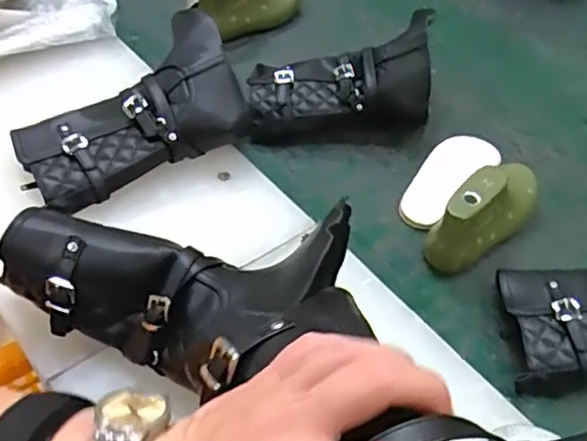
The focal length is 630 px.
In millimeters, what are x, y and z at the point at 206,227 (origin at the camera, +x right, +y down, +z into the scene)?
(-77, 6, 550)

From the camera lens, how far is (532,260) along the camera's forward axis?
1.919 ft

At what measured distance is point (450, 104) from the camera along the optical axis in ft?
2.40

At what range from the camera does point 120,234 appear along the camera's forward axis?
434 mm

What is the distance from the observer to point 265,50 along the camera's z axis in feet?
2.60

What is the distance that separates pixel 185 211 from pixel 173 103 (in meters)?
0.10

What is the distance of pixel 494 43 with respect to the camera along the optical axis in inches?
32.28

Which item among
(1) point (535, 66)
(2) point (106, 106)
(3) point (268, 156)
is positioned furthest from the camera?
(1) point (535, 66)

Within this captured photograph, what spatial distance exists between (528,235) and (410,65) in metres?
0.21

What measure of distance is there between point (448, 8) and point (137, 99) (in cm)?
47.9

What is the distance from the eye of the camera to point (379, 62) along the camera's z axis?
0.65 m

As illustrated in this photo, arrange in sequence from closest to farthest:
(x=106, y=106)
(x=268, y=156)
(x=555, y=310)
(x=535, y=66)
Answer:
1. (x=555, y=310)
2. (x=106, y=106)
3. (x=268, y=156)
4. (x=535, y=66)

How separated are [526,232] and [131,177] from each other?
37.4 cm

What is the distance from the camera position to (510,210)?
0.59 metres

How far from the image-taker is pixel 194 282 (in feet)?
1.35

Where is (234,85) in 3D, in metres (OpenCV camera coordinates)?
(-0.055, -0.124, 0.576)

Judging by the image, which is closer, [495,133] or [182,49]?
[182,49]

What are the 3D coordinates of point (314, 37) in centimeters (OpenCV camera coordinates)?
(2.7, -23.8, 81.5)

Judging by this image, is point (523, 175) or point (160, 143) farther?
point (523, 175)

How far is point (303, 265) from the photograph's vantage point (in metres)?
0.37

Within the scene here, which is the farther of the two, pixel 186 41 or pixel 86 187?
pixel 186 41

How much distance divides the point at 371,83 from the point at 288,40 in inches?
7.73

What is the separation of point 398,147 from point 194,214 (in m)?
0.25
